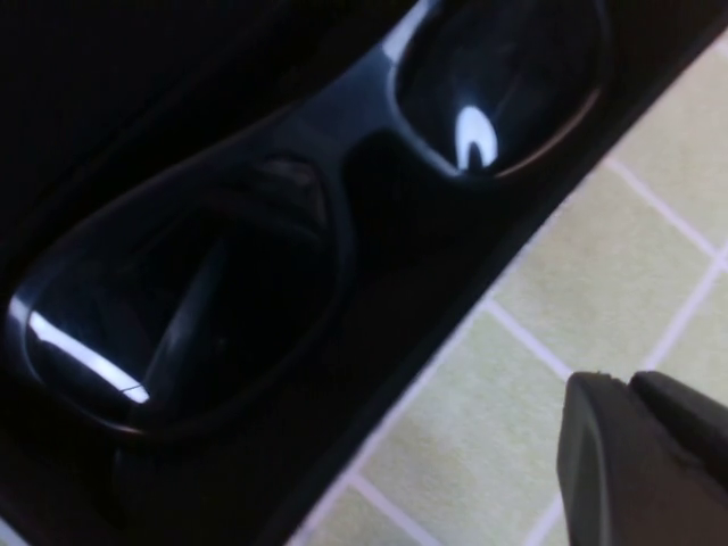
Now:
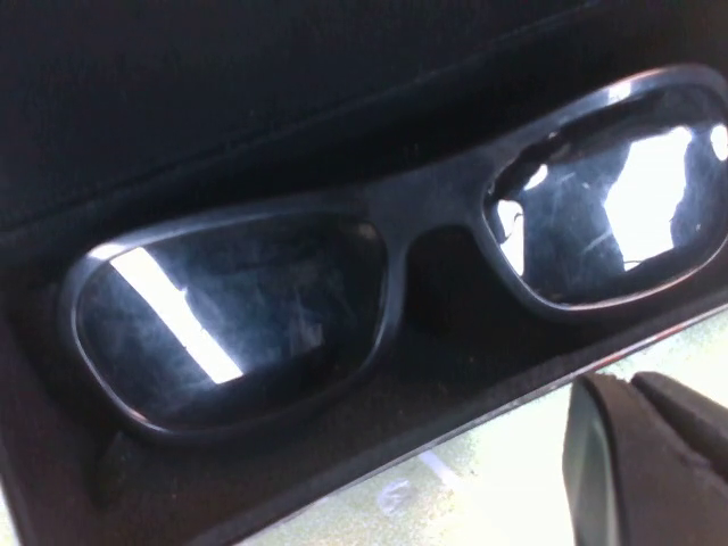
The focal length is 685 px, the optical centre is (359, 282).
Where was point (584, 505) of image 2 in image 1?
on the gripper
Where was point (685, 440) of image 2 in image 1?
on the gripper
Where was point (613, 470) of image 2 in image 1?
on the gripper
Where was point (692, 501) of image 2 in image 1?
on the gripper
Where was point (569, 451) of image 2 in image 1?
on the gripper
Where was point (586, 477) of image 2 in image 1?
on the gripper
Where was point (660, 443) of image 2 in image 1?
on the gripper
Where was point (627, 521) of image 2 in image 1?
on the gripper
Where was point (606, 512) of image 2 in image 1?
on the gripper
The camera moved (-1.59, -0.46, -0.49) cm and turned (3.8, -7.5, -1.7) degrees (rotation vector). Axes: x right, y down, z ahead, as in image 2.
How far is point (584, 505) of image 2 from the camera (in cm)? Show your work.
Match in image 1: it moves with the camera, so can't triangulate
Depth by eye ~ 10.2 cm
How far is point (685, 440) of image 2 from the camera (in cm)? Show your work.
Match in image 1: it moves with the camera, so can't triangulate
Depth by eye ~ 9.1 cm
